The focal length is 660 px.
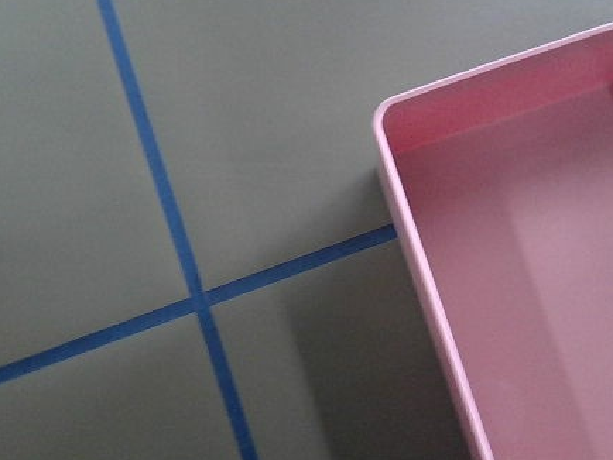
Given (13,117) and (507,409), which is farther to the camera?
(13,117)

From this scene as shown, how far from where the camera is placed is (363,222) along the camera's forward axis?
16.72 inches

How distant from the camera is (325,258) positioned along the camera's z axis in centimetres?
42.3

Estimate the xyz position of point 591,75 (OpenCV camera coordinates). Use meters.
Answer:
(0.173, -0.094, 0.396)

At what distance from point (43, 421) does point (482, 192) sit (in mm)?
314

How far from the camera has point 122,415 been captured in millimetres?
417

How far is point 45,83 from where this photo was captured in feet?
1.44

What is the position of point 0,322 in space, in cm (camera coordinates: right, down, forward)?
(-19.6, 5.9, 42.5)

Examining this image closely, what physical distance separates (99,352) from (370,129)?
0.23m

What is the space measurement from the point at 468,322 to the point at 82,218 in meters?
0.26

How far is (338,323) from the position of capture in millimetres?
419

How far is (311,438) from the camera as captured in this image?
1.356 feet

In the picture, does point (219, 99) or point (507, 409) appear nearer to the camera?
point (507, 409)

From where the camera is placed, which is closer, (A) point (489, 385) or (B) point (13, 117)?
(A) point (489, 385)

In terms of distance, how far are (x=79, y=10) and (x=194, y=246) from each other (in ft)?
0.59

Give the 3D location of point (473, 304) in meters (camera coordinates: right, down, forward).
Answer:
(0.105, 0.047, 0.414)

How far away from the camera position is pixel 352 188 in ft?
1.40

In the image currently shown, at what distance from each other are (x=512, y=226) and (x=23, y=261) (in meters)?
0.32

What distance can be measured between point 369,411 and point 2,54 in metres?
0.34

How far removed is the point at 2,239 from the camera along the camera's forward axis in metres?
0.43

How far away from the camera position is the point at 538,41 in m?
0.43
